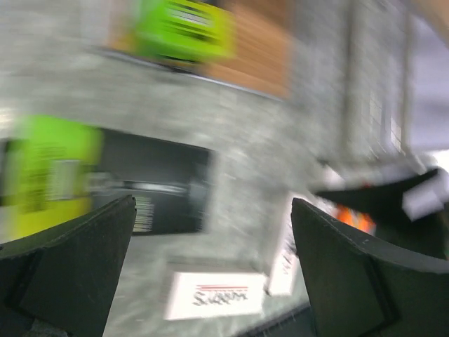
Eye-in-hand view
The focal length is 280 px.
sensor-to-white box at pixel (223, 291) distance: 37 cm
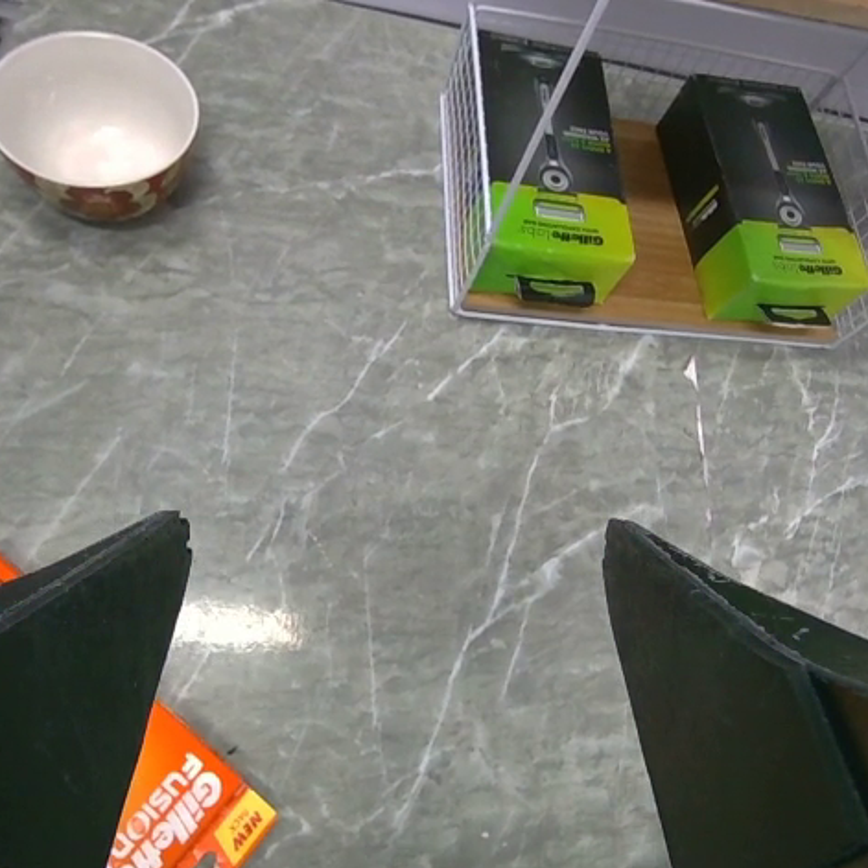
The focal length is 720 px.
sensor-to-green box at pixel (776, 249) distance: 49 cm
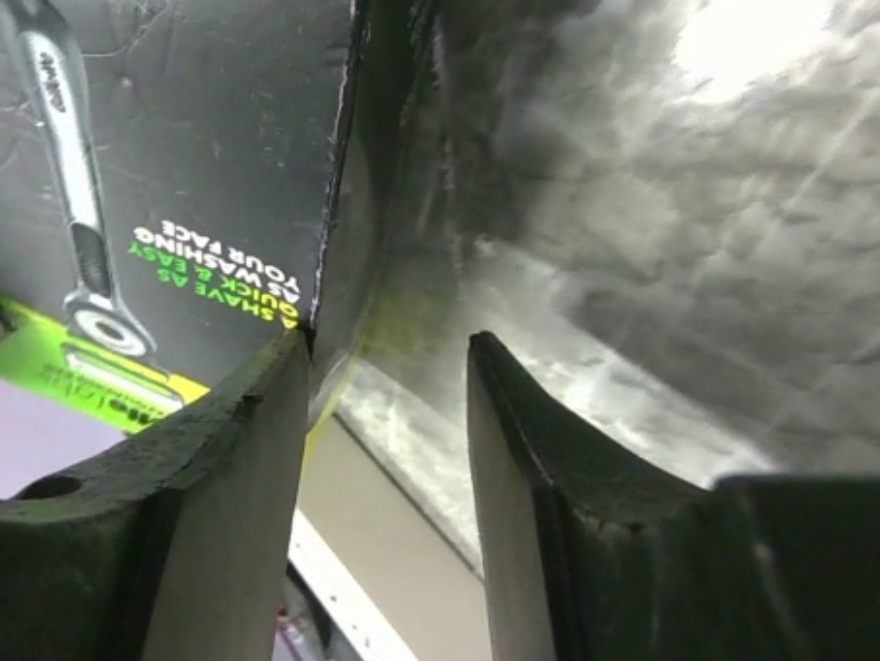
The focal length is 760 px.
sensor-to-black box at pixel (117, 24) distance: 11 cm
